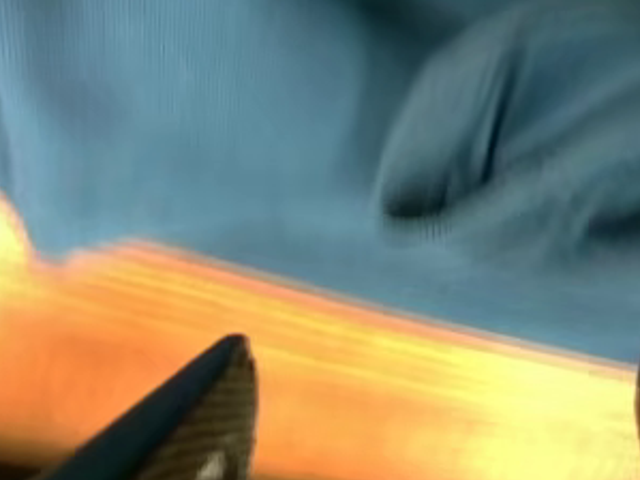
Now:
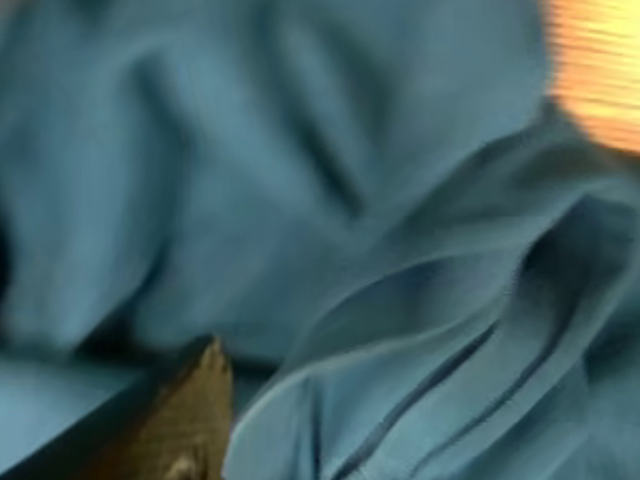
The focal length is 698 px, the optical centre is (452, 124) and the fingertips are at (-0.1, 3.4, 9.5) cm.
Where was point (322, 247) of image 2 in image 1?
out of view
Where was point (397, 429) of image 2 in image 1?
[593, 134]
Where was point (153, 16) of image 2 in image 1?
out of view
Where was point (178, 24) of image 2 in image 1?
out of view
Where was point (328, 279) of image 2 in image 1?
out of view
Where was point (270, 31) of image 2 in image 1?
out of view
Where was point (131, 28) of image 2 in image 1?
out of view
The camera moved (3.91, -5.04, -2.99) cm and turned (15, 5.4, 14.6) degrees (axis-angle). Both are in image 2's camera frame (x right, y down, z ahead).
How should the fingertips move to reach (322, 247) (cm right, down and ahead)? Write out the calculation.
In image 1: out of view, so can't triangulate
Depth ≈ 18.6 cm
Right of the camera = (x − centre x) × depth ÷ focal length = (322 − 452) × 18.6 ÷ 698 = -3.5 cm
Down from the camera = (y − centre y) × depth ÷ focal length = (247 − 124) × 18.6 ÷ 698 = 3.3 cm
From the fingertips = (right, down, depth) − fingertips = (-3.5, 3.3, 18.6) − (-0.1, 3.4, 9.5) = (-3.4, -0.1, 9.1) cm
Between the fingers? no
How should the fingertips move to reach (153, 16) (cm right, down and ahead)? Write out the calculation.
In image 1: out of view, so can't triangulate
Depth ≈ 16.4 cm
Right of the camera = (x − centre x) × depth ÷ focal length = (153 − 452) × 16.4 ÷ 698 = -7.0 cm
Down from the camera = (y − centre y) × depth ÷ focal length = (16 − 124) × 16.4 ÷ 698 = -2.5 cm
From the fingertips = (right, down, depth) − fingertips = (-7.0, -2.5, 16.4) − (-0.1, 3.4, 9.5) = (-6.9, -5.9, 6.9) cm
Between the fingers? no
